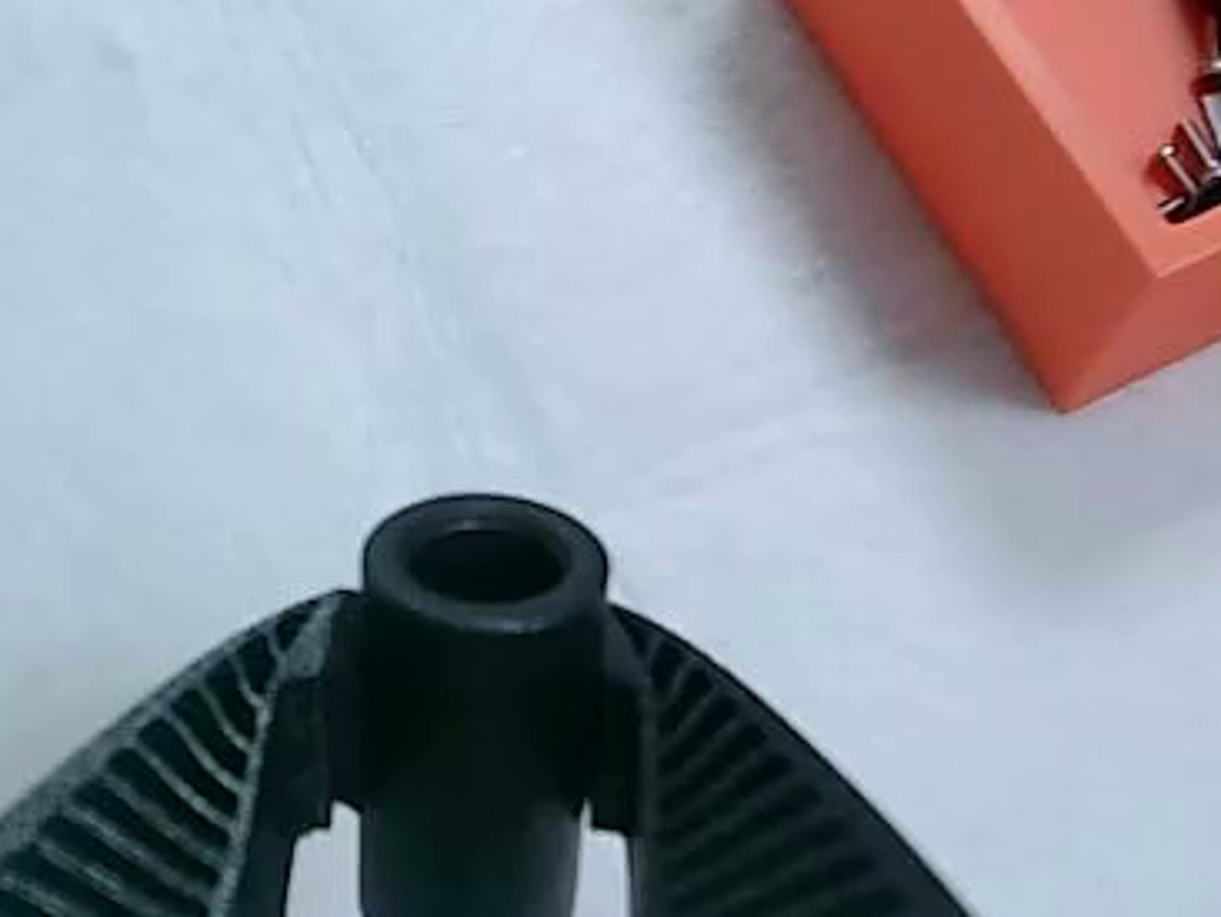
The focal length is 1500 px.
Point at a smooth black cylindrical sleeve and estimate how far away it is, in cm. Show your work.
Pixel: (482, 771)
Edge pixels: (365, 736), (598, 736)
Apparent span = 598 - 365 = 233 px
Actual span ~ 2.0 cm
Depth = focal length * actual span / apparent span = 1500 * 2.0 / 233 = 12.9 cm
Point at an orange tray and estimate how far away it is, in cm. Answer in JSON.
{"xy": [945, 61], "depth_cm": 21.9}
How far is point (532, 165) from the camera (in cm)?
25.9
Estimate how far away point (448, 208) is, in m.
0.258
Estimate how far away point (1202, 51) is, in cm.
25.0
